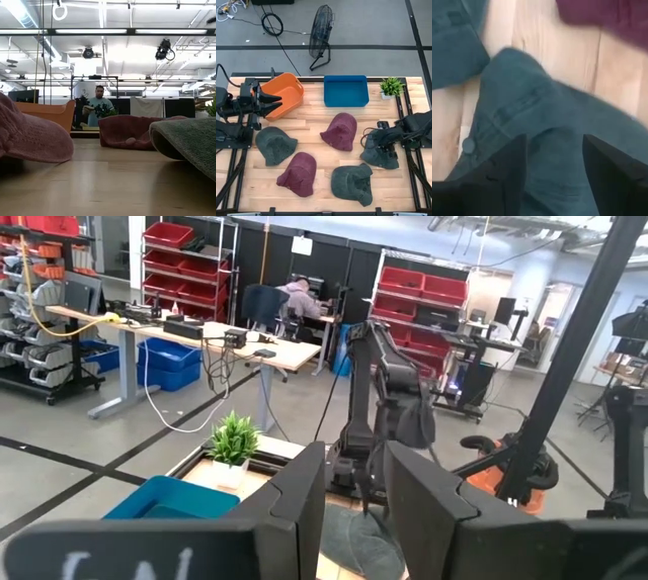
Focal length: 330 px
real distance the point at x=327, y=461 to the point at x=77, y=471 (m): 1.93
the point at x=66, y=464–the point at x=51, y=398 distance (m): 0.96
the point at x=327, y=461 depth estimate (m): 0.87
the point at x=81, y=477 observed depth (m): 1.96
